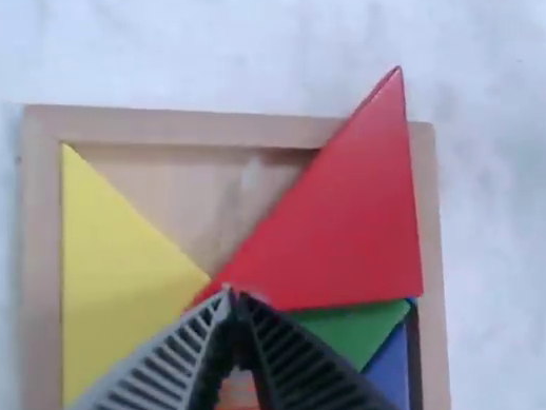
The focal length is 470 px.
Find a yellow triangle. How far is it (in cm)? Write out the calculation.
Location: (117, 275)
Endpoints: (61, 275), (207, 275)
Span in pixels = 207 - 61 = 146 px
Actual span ≈ 3.9 cm
Depth = focal length · actual span / span in pixels = 470 · 3.9 / 146 = 12.6 cm
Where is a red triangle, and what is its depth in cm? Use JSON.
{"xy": [344, 222], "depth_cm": 13.9}
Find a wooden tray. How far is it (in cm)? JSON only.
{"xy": [38, 265], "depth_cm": 12.8}
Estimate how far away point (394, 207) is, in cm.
14.3
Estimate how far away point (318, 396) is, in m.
0.09
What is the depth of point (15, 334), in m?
0.13
